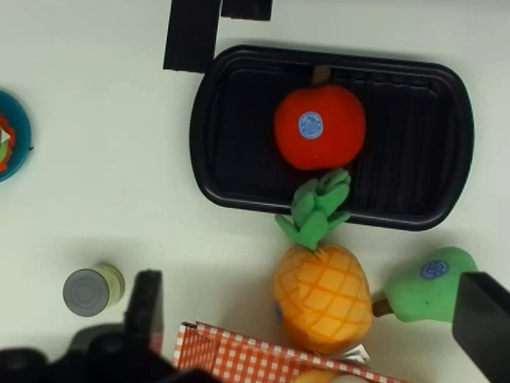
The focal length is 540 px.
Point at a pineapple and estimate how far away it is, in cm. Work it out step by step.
Location: (319, 282)
Edge pixels: (275, 272), (356, 259)
Apparent span = √((356 - 275)² + (272 - 259)²) = 82 px
Physical span ≈ 6.9 cm
Distance from the camera = focal length × physical span / apparent span = 540 × 6.9 / 82 = 45.4 cm
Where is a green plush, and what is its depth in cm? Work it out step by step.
Location: (422, 289)
Edge pixels: (408, 321), (445, 247)
Apparent span = √((445 - 408)² + (321 - 247)²) = 83 px
Physical span ≈ 7.4 cm
Distance from the camera = focal length × physical span / apparent span = 540 × 7.4 / 83 = 48.1 cm
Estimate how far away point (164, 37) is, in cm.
53.9
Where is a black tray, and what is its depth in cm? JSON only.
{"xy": [408, 168], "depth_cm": 50.9}
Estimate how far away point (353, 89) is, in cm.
51.8
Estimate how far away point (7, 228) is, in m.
0.558
